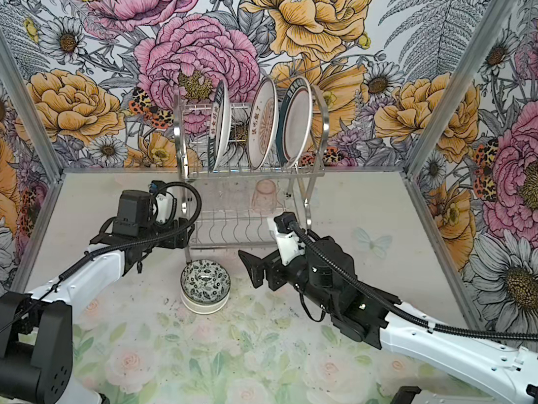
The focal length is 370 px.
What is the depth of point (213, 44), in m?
0.967
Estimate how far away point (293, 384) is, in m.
0.820
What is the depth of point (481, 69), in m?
0.970
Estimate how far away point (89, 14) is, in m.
0.909
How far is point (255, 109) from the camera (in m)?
0.902
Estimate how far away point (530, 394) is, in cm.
42.1
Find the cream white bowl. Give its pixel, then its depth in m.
(214, 307), 0.861 m
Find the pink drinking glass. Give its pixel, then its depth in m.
(262, 195), 1.031 m
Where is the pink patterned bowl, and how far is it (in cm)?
(204, 280), 92.4 cm
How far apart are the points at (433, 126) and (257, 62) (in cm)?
57.9
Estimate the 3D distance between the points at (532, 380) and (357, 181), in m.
0.857
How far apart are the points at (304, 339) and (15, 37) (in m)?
1.033
